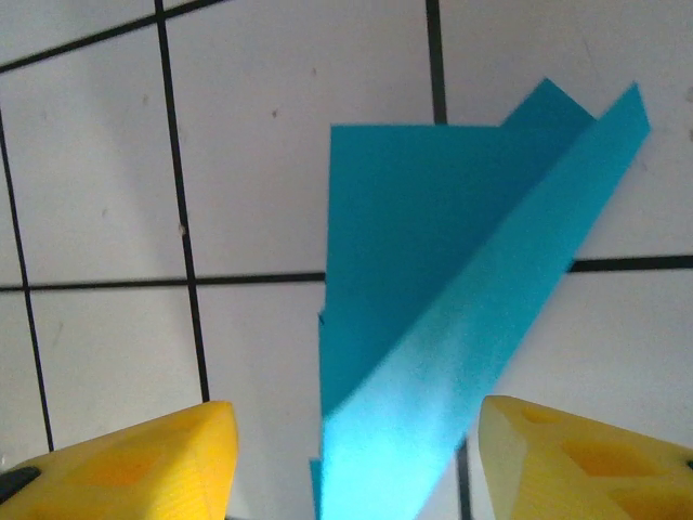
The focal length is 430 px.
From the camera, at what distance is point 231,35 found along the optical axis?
0.488 ft

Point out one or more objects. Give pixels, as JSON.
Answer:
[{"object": "turquoise paper plane", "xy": [433, 304]}]

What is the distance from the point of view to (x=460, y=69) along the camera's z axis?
12.4 centimetres

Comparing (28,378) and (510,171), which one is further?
(28,378)

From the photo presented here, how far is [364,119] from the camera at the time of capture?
13.5cm

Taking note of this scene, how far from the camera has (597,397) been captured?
12.1 centimetres

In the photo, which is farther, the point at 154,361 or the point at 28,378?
the point at 28,378

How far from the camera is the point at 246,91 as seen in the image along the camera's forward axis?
5.87 inches

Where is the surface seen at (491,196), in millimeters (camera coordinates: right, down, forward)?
(39, -18, 116)

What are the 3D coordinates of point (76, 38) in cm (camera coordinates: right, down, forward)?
(-11.1, -9.3, 17.4)

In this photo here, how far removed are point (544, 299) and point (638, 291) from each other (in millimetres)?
24

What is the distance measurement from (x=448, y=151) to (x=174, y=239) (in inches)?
4.32

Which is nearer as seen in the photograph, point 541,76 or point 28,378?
point 541,76

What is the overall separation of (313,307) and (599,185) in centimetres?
9.4

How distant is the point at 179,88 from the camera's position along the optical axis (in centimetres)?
15.9

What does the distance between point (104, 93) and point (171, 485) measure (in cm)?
16.6

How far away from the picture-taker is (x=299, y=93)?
14.2 cm

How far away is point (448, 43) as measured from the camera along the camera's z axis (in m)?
0.124
